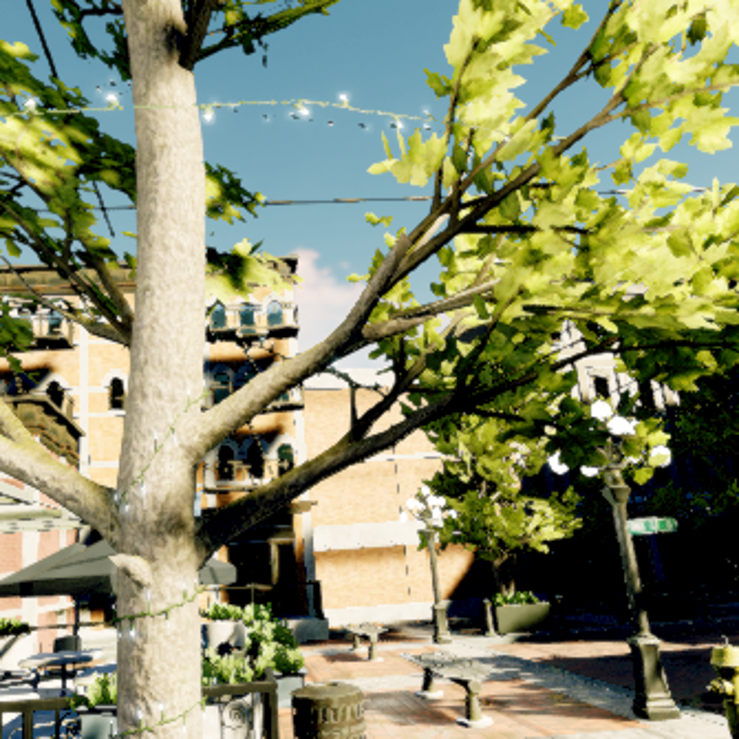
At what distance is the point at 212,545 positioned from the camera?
105 inches

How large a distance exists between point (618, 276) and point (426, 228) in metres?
0.68

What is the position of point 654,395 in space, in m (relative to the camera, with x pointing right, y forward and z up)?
(11.08, 29.96, -1.15)

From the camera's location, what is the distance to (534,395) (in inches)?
790

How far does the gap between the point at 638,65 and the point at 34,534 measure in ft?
56.2

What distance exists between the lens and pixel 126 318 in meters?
2.95

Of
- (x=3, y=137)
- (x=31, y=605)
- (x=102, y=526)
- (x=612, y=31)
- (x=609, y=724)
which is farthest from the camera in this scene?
(x=31, y=605)

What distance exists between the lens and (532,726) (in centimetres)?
825

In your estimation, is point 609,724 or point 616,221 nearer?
point 616,221

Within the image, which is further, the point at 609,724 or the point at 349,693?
the point at 609,724

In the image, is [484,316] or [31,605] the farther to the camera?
[31,605]

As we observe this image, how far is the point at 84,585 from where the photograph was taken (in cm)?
758

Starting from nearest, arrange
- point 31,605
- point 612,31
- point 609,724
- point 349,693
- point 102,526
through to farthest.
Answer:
point 612,31 → point 102,526 → point 349,693 → point 609,724 → point 31,605

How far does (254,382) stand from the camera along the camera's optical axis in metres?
2.55

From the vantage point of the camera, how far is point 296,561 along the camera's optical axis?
22038 millimetres

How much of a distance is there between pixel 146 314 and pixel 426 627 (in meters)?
20.1

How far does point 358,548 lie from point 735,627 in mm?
11323

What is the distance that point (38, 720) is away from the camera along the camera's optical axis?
31.7 feet

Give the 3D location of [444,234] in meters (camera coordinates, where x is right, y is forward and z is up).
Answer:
(0.24, 2.48, 0.45)

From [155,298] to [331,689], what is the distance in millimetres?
4335

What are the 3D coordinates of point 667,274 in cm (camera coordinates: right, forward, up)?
(101, 263, 32)

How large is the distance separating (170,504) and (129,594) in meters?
0.36

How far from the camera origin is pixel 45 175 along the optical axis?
3.26 meters
